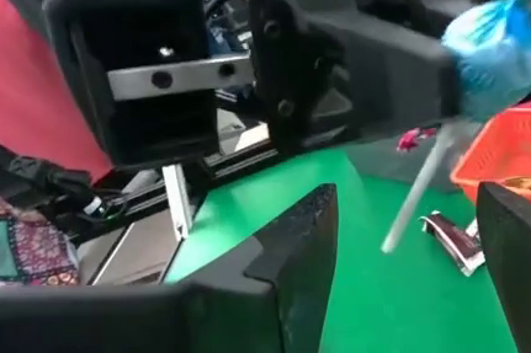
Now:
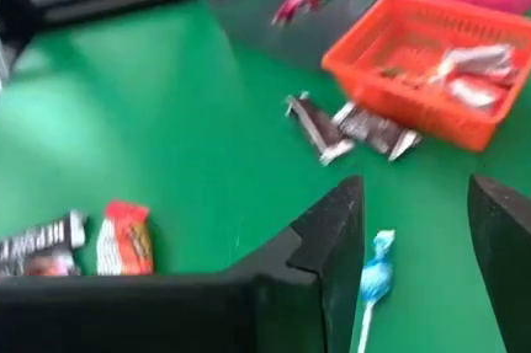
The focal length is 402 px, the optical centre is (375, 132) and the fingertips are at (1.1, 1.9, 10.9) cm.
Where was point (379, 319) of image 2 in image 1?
out of view
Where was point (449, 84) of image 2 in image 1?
out of view
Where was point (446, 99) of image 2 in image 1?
out of view
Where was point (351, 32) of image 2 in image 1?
[471, 150]
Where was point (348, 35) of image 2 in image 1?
[468, 153]
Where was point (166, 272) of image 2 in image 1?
out of view
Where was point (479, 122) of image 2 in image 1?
out of view
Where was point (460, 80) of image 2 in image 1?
out of view
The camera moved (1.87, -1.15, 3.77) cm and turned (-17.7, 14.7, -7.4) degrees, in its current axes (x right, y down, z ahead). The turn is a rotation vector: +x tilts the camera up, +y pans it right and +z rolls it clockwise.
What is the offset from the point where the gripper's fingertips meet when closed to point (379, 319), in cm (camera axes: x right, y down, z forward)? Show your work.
Same point in image 1: out of view, so can't triangulate
Estimated depth ~ 24.8 cm
Right of the camera = (x - centre x) * depth / focal length = (379 - 375) * 24.8 / 402 = 0.2 cm
Down from the camera = (y - centre y) * depth / focal length = (319 - 132) * 24.8 / 402 = 11.5 cm
Offset = (right, down, depth) - fingertips = (0.2, 11.5, 24.8) - (1.1, 1.9, 10.9) = (-0.9, 9.6, 13.9) cm
If I closed now, would that point be between the fingertips? no
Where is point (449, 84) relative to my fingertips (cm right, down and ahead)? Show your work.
Same point in image 1: out of view, so can't triangulate
Estimated depth ~ 33.2 cm
Right of the camera = (x - centre x) * depth / focal length = (449 - 375) * 33.2 / 402 = 6.1 cm
Down from the camera = (y - centre y) * depth / focal length = (84 - 132) * 33.2 / 402 = -4.0 cm
Offset = (right, down, depth) - fingertips = (6.1, -4.0, 33.2) - (1.1, 1.9, 10.9) = (5.0, -5.9, 22.3) cm
If I closed now, would that point be between the fingertips? no
